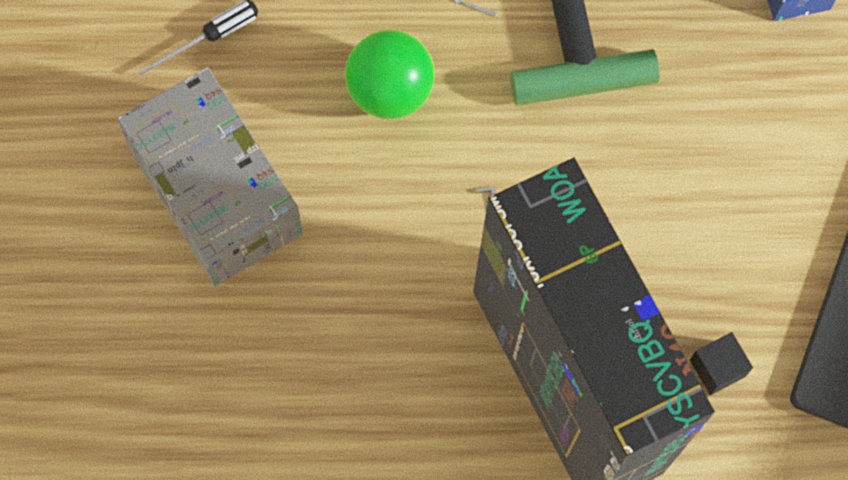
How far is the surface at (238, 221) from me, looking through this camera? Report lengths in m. 1.26 meters
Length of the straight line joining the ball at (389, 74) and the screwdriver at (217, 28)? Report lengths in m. 0.15 meters
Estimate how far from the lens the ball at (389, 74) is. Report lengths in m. 1.30 meters
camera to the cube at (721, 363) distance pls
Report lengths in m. 1.27 meters
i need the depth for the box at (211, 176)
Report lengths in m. 1.27 meters
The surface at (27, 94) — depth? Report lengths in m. 1.36 meters
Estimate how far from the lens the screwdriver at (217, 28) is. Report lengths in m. 1.36 meters
